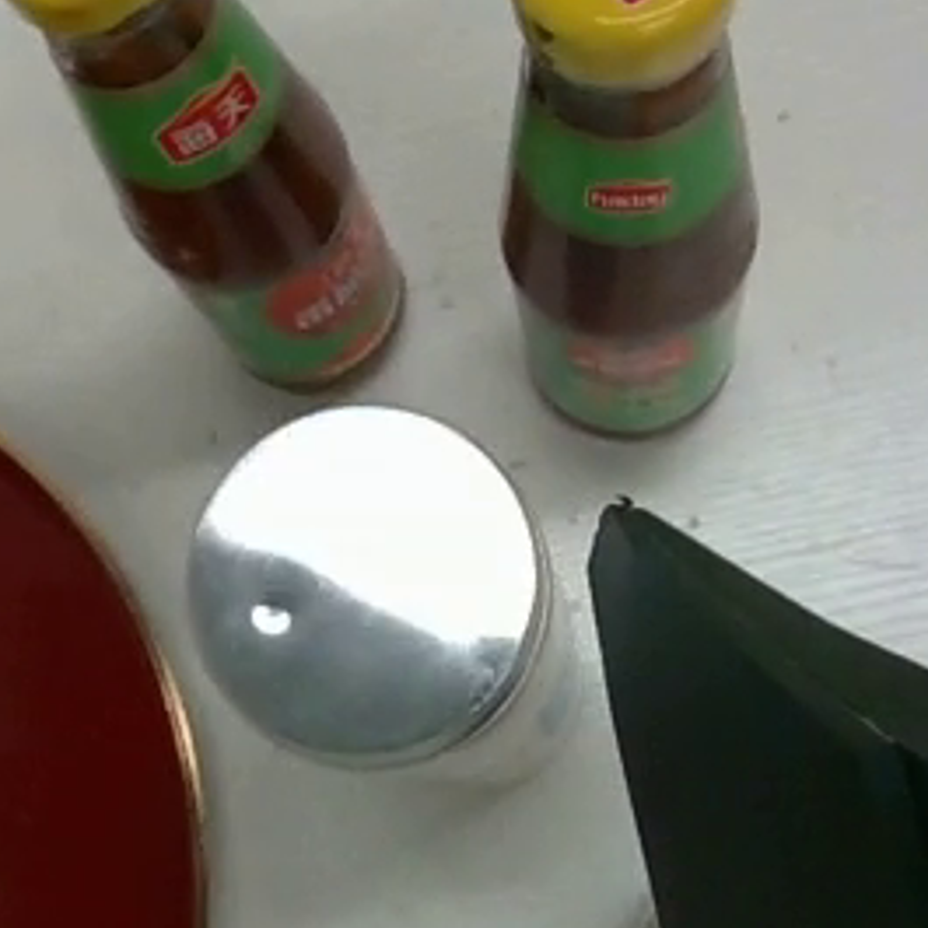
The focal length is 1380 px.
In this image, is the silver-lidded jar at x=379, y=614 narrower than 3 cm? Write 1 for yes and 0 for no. 0
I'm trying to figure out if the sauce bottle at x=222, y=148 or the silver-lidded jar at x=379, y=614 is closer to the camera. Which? The silver-lidded jar.
